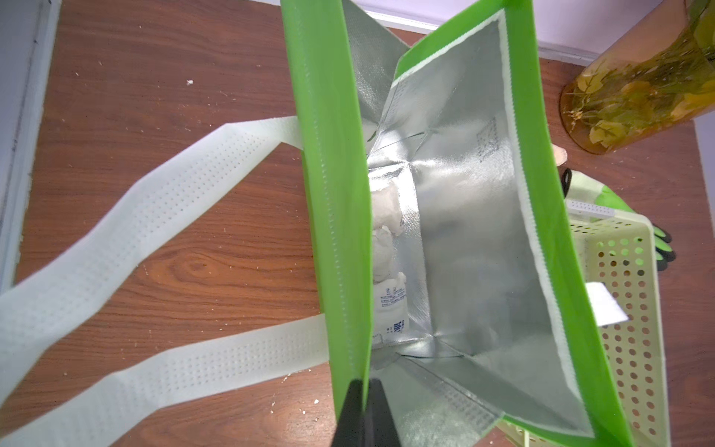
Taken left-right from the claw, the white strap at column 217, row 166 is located 6.3 cm left.
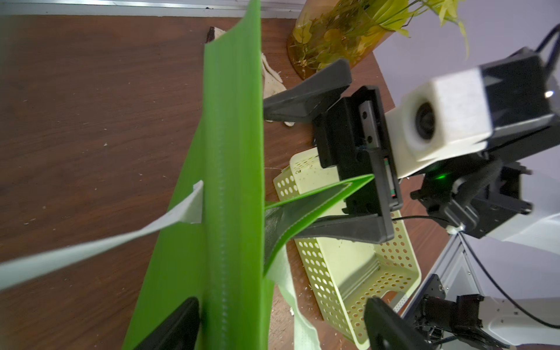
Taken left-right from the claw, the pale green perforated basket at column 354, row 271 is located 15.9 cm right.
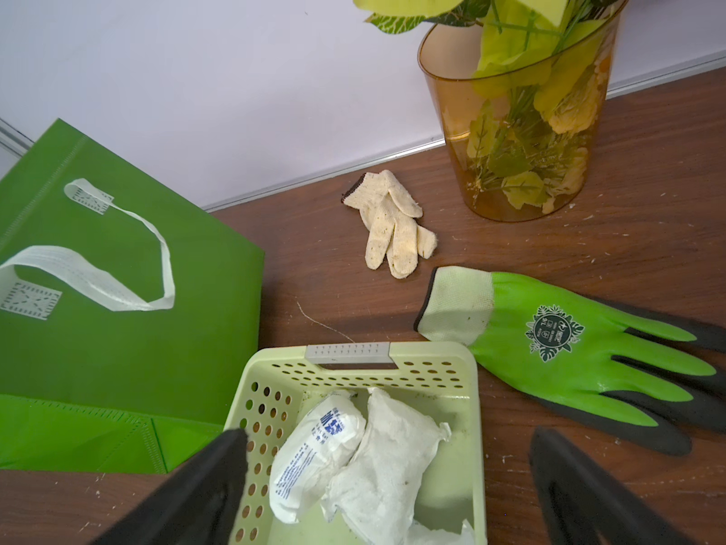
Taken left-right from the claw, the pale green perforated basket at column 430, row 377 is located 4.7 cm right.
